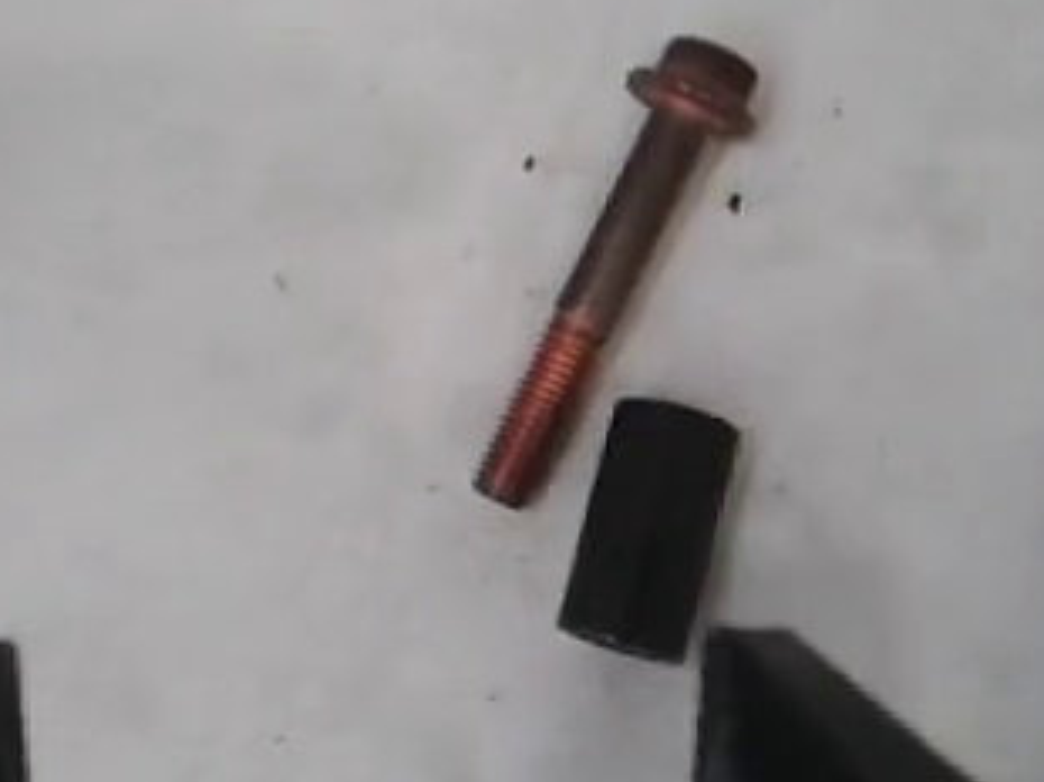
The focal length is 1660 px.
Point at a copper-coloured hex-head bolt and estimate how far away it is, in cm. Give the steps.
Pixel: (695, 92)
Edges: (506, 415), (724, 47)
Size in pixels = sqrt((724 - 506)^2 + (415 - 47)^2) = 428 px
Real size: about 6.4 cm
Distance = focal length * real size / size in pixels = 1660 * 6.4 / 428 = 24.8 cm
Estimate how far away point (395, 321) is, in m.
0.27
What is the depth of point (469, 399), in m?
0.26
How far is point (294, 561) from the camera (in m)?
0.26
